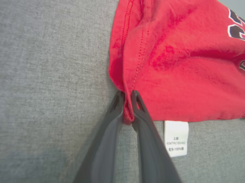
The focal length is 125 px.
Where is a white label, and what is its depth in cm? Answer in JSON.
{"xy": [175, 138], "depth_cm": 11.5}
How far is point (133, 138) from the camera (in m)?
0.098
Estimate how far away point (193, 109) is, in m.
0.132
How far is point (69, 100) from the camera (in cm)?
8.6
